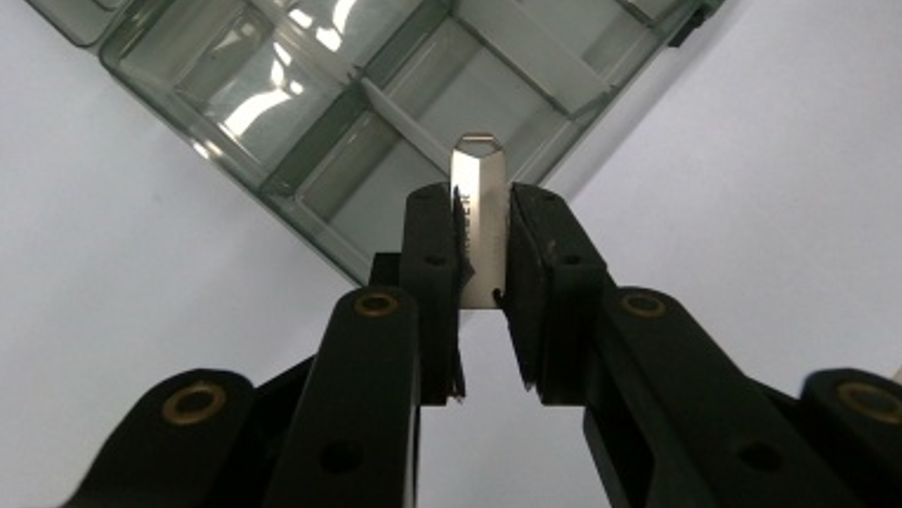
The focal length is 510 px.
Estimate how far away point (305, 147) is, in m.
0.167
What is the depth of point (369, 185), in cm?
19.9
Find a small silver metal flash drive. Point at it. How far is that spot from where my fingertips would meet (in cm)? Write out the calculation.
Where the fingertips would meet: pixel (492, 263), depth ≈ 11.4 cm
Small silver metal flash drive: pixel (478, 157), depth ≈ 10.0 cm
Ahead = object depth - fingertip depth = 10.0 - 11.4 = -1.4 cm
Right of the fingertips ≈ -0.4 cm
Down from the fingertips ≈ -2.1 cm
Distance = √(ahead² + right² + down²) = √((-1.4)² + (-0.4)² + (-2.1)²) = 2.6 cm
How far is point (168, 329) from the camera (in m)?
0.197
